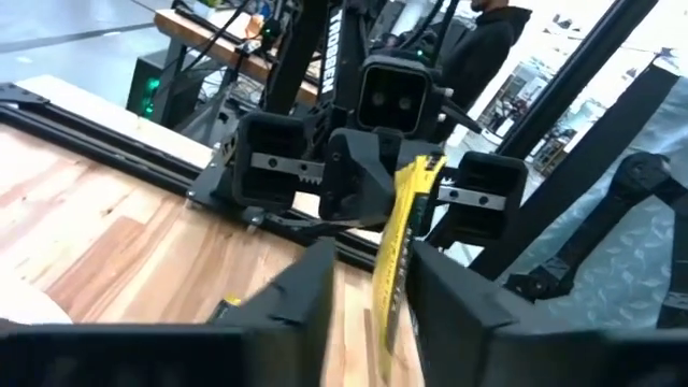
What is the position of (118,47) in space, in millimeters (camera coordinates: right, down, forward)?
(-1840, -1202, 2781)

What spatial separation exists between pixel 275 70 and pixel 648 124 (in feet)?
8.138

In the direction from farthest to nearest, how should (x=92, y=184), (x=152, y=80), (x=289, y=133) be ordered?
(x=152, y=80) → (x=92, y=184) → (x=289, y=133)

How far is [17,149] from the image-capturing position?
476mm

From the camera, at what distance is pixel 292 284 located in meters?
0.073

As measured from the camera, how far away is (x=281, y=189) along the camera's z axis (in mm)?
246

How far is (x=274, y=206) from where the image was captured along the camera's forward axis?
9.35 inches

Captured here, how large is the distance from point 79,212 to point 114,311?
16.0 centimetres

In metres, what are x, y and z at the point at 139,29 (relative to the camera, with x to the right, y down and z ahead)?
(-1.997, -1.610, 3.318)

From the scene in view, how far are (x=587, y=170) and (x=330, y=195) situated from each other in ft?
8.330

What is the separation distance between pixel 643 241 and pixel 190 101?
270.1cm

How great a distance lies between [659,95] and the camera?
2.025 m

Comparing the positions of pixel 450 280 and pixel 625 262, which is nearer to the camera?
pixel 450 280

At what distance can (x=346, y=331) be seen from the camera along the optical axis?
512mm

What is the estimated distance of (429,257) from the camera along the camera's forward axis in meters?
0.092

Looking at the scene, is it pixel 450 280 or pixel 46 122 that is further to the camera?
pixel 46 122

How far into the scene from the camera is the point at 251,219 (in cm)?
57.7
